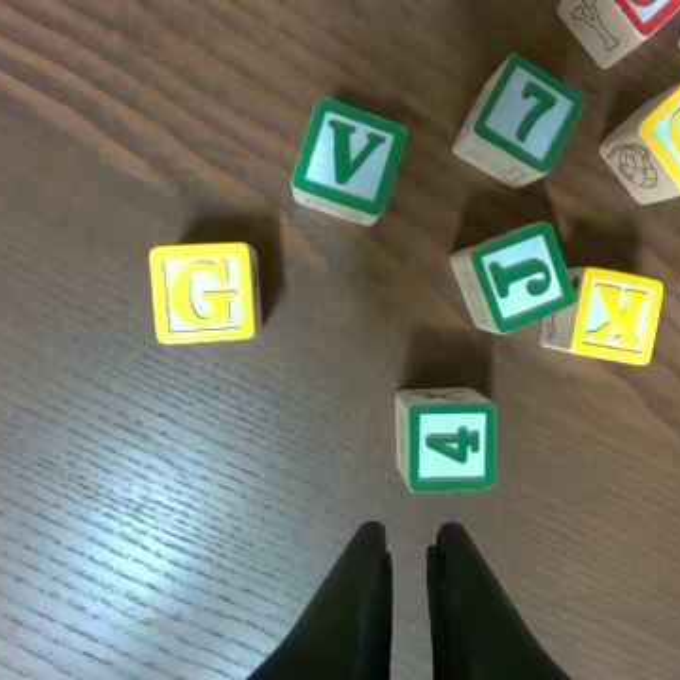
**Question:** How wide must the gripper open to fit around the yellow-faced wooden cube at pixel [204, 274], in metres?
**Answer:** 0.031 m.

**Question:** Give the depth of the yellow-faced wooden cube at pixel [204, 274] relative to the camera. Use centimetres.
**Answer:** 18.9 cm.

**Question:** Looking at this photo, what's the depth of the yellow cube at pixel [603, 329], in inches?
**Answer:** 8.3 in.

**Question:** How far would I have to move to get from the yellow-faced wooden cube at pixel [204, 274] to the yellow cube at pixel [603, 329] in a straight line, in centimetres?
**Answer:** 13.3 cm.

